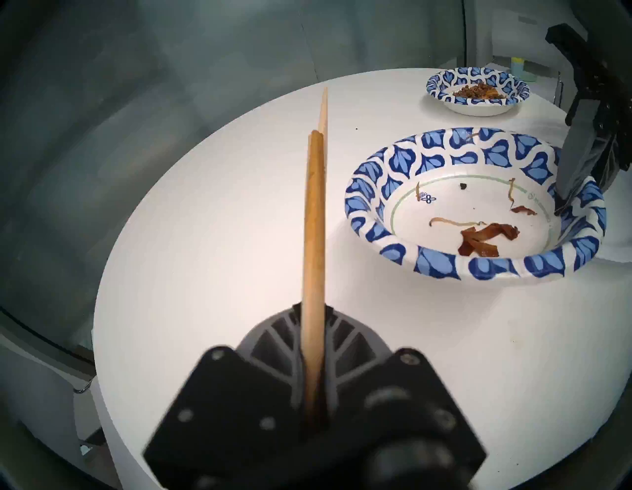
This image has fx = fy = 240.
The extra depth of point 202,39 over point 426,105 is 13.6 cm.
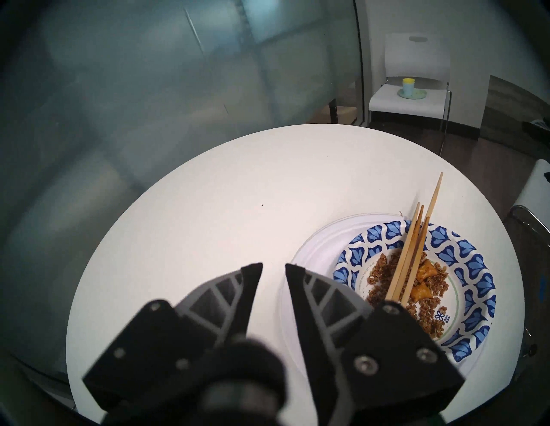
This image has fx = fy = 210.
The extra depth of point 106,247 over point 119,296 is 11.7 cm.
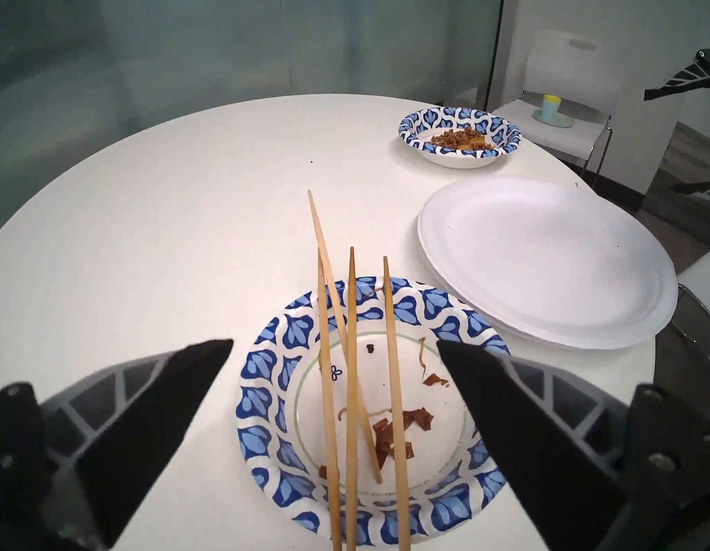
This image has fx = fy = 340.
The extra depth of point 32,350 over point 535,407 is 19.7 cm.
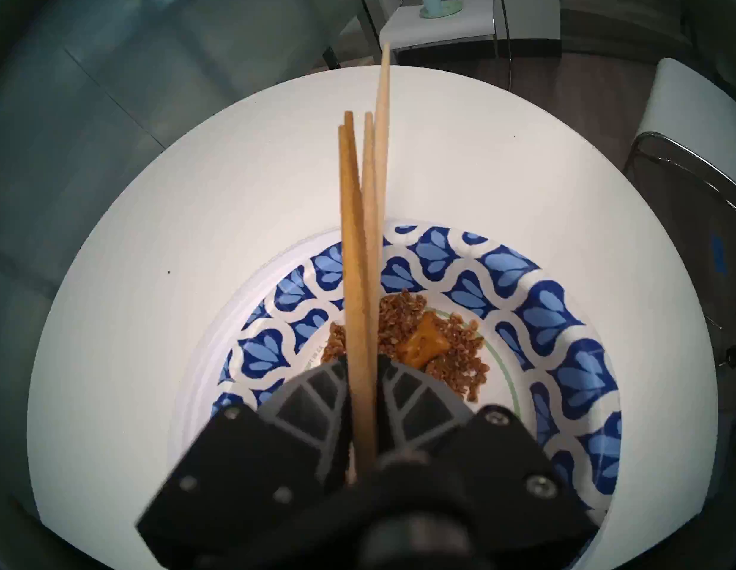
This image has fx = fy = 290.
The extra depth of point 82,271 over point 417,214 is 21.0 cm.
